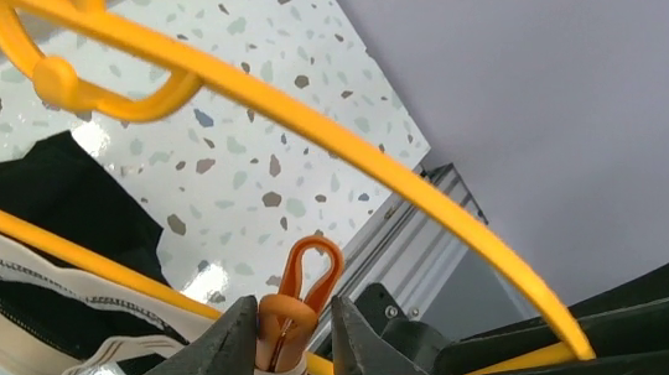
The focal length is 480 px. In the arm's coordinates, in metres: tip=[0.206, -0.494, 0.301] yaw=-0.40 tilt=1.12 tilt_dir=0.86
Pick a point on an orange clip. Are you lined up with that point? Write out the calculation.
Orange clip: pixel (288, 318)
Where the gripper would land if it went straight down: (296, 303)
Offset right in the picture ≈ -0.004 m
Offset up in the picture ≈ -0.004 m
Picture right, in the arm's axes = (cos(yaw), sin(yaw)) = (cos(-0.40), sin(-0.40)) = (0.921, -0.389)
Picture up, in the arm's axes = (-sin(yaw), cos(yaw)) = (0.389, 0.921)
Move = offset right · picture right + offset up · picture up = -0.004 · (0.921, -0.389) + (-0.004) · (0.389, 0.921) = (-0.005, -0.002) m
Target = tip + move = (0.206, -0.494) + (-0.005, -0.002) = (0.201, -0.496) m
Distance to move = √((-0.005)² + (-0.002)²) = 0.005 m
Lined up (within 0.02 m)? 0.005 < 0.02, so yes
